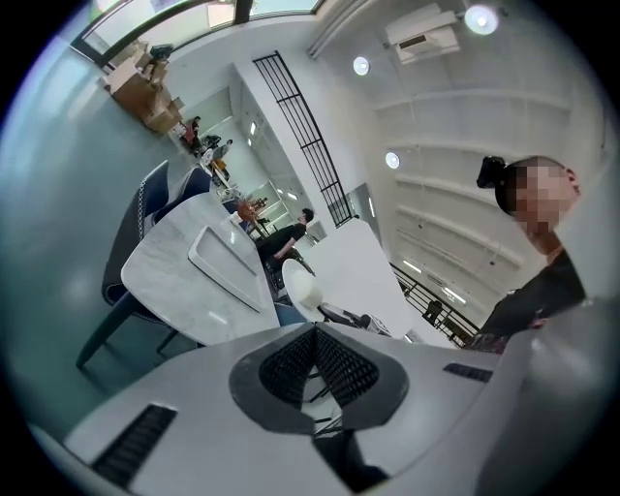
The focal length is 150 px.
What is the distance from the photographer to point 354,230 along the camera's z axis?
14.639 feet

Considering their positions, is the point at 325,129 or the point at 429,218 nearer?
the point at 325,129

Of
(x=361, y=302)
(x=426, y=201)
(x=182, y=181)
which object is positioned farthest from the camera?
(x=426, y=201)

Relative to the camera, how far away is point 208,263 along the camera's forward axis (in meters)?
0.405

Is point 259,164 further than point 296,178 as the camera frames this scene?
Yes

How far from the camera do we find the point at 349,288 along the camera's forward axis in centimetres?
342.8

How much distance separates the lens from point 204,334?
0.855 ft

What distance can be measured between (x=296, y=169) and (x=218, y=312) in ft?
14.675

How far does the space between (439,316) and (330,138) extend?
6.781 meters

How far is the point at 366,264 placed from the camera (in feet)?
11.980

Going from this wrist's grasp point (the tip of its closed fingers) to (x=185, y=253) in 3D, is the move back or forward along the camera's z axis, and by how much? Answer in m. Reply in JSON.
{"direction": "forward", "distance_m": 0.257}

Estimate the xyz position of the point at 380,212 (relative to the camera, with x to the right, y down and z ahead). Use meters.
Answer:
(2.761, -1.481, 5.539)

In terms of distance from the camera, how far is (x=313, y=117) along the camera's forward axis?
3.396 meters

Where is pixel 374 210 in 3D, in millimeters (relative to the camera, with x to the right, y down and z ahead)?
(2494, -1541, 5509)

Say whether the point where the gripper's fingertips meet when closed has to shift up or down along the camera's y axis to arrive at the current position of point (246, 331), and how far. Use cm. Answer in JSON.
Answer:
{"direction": "down", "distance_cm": 21.3}

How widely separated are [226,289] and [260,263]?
66.8 centimetres

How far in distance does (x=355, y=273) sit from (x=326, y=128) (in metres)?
4.314

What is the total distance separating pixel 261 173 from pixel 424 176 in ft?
20.732

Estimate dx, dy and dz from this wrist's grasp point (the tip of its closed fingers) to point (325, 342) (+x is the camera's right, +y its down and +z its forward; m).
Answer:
(0.001, 0.011, -0.019)

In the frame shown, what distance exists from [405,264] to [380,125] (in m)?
6.041

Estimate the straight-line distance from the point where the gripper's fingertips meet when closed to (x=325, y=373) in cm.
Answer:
4.3

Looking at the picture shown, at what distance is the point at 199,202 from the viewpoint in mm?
664

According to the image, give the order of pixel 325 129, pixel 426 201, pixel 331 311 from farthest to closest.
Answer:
pixel 426 201, pixel 325 129, pixel 331 311

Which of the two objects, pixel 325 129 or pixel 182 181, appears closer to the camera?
pixel 182 181

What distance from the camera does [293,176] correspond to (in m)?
4.350

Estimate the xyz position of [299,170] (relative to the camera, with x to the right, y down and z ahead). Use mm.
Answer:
(-366, -2342, 4071)

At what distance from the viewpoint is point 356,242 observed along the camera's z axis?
164.06 inches
